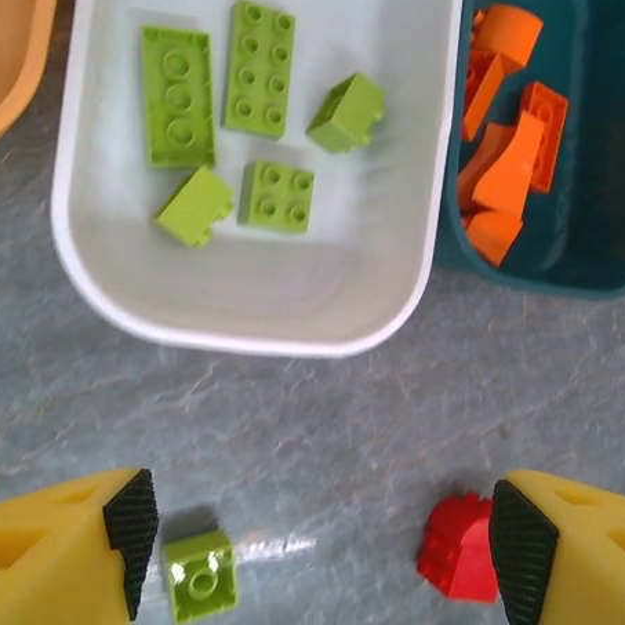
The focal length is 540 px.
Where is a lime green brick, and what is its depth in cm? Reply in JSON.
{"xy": [202, 203], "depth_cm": 24.1}
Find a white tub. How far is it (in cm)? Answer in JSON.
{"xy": [333, 290], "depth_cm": 29.2}
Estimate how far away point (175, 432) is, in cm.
27.4
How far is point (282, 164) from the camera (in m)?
0.268
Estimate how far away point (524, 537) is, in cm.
8.0
